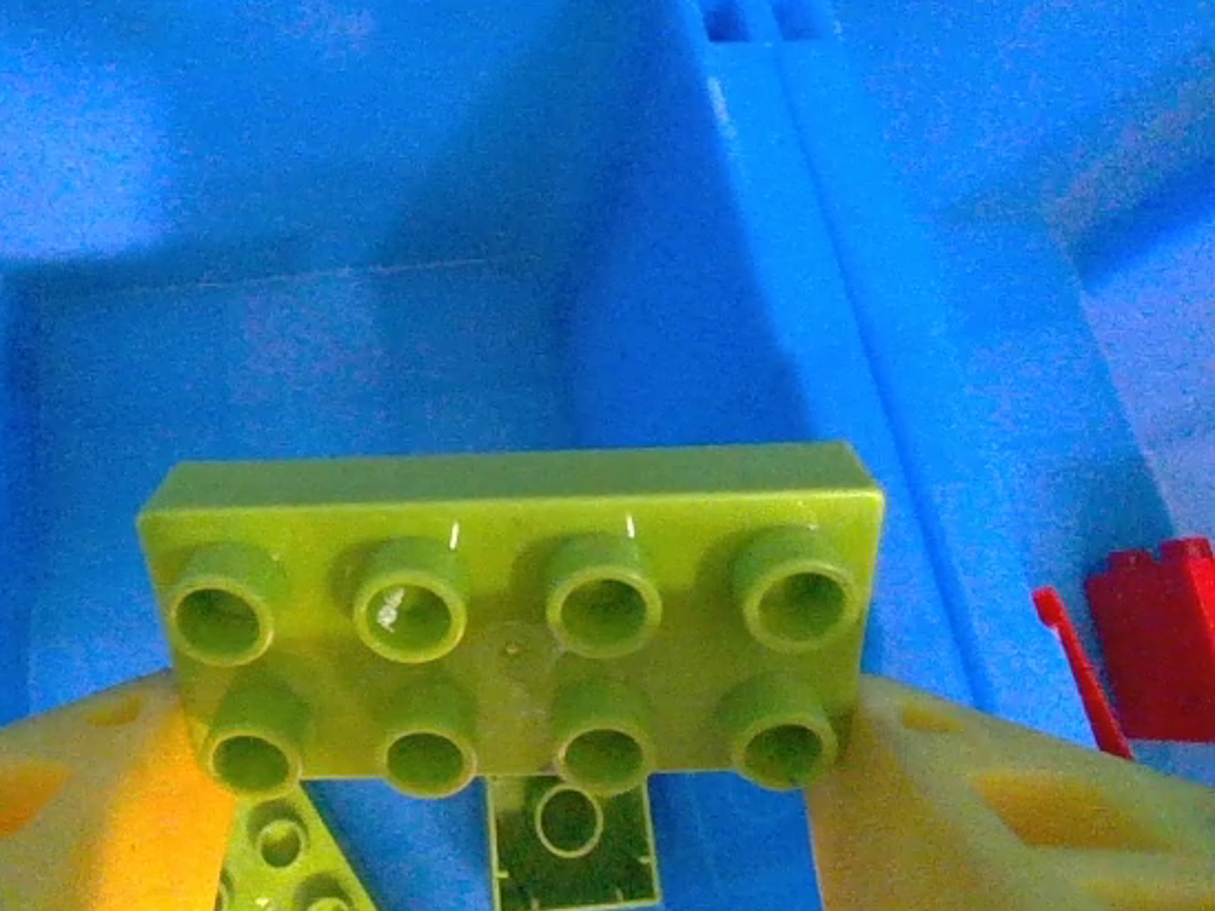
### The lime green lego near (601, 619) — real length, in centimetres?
6.0

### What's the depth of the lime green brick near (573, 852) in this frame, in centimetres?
16.1

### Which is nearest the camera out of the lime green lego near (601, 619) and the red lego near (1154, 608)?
lime green lego

